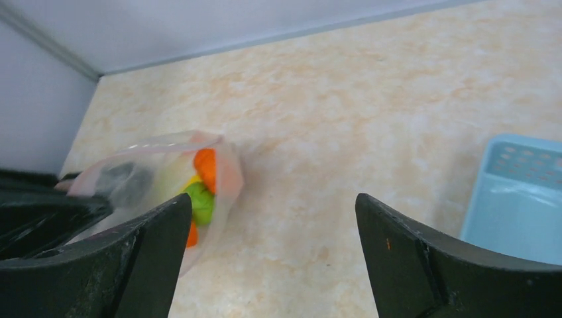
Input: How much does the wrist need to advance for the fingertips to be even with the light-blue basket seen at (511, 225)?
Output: Approx. 7.8 centimeters.
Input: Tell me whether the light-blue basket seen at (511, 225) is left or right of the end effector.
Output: Should be right.
